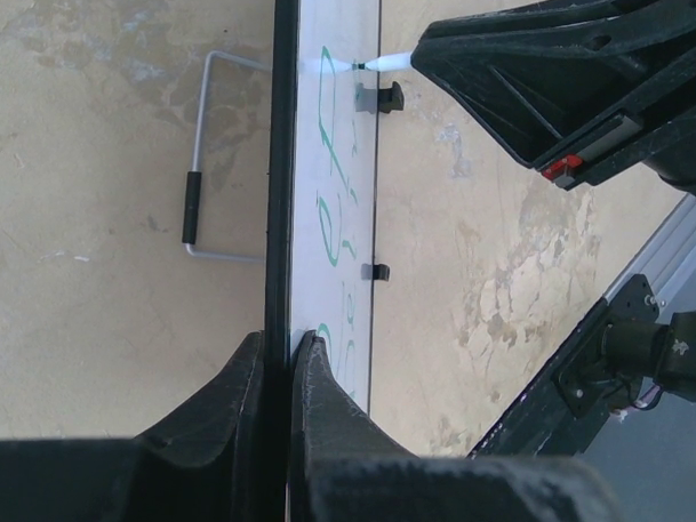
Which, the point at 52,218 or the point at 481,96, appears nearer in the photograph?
the point at 481,96

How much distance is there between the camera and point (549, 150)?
236mm

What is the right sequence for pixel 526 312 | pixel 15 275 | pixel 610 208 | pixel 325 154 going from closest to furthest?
pixel 325 154, pixel 15 275, pixel 526 312, pixel 610 208

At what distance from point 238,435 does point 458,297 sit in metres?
0.441

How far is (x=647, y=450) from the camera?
669 millimetres

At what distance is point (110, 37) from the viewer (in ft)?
1.063

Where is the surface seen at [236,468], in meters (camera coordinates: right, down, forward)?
(-0.015, 0.029, 0.066)

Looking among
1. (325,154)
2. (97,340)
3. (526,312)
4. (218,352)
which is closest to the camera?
(325,154)

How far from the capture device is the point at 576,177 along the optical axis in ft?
0.775

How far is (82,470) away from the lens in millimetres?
32

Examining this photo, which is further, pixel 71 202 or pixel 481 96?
pixel 71 202

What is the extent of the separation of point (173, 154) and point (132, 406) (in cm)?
18.4

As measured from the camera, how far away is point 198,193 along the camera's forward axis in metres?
0.359

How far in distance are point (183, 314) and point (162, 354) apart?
32mm

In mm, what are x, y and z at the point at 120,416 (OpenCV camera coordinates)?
(-162, 111, 335)

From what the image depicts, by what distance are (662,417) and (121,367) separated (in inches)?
27.21

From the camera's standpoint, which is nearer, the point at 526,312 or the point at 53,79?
the point at 53,79

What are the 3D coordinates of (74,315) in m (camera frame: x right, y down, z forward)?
(-0.186, 0.037, 0.318)

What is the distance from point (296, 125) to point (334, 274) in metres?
0.070

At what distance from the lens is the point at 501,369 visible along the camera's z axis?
0.534 metres

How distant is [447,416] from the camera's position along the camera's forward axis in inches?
19.54

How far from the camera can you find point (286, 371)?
116 millimetres

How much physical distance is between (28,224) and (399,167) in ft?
0.995
